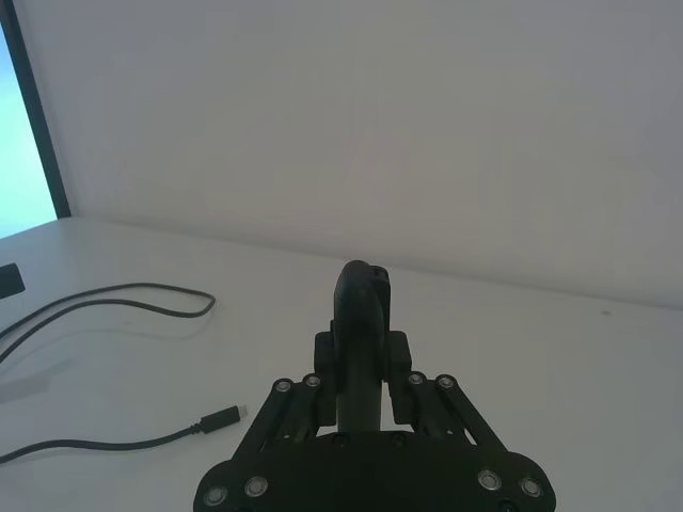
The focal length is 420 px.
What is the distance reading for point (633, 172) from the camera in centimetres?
46.0

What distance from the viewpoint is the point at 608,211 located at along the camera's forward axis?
1.588 feet

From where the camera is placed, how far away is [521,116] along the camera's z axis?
0.47 m

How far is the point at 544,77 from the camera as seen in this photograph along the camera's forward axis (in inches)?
17.82

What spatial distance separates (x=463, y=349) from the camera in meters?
0.42

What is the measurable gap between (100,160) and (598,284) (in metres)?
0.78

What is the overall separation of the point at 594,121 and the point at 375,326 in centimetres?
43.3

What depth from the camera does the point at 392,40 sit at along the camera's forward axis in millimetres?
489

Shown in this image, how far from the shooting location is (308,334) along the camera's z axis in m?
0.44

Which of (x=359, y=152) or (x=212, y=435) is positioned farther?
(x=359, y=152)

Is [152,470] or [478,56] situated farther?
[478,56]

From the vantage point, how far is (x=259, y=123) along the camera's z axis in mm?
586

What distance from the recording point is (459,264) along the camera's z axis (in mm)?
569

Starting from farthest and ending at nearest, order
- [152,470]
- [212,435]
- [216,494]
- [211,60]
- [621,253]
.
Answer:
1. [211,60]
2. [621,253]
3. [212,435]
4. [152,470]
5. [216,494]

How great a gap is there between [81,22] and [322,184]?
442mm

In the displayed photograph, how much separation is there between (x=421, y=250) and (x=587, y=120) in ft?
0.81

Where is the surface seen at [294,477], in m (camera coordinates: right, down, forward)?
(-0.012, 0.054, 0.102)

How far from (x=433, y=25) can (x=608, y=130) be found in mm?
224

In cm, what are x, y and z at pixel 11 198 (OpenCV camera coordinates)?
(-70.5, -12.0, 88.8)

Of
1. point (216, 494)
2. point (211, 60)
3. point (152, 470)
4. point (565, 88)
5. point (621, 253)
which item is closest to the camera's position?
point (216, 494)

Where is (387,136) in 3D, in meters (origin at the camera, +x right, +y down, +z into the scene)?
(0.058, -0.151, 0.534)

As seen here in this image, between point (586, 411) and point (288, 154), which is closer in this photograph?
point (586, 411)

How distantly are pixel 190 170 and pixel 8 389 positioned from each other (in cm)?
39.0
